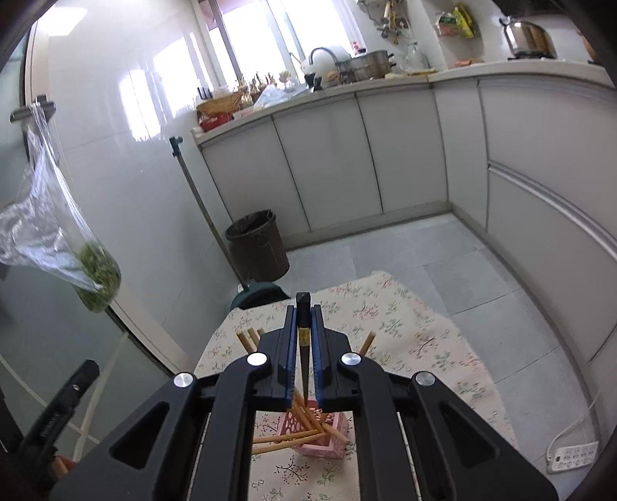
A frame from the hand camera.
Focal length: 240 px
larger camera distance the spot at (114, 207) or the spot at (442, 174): the spot at (442, 174)
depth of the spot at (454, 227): 108 cm
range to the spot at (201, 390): 7 cm
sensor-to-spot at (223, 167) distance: 112 cm
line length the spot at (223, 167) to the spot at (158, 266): 67 cm
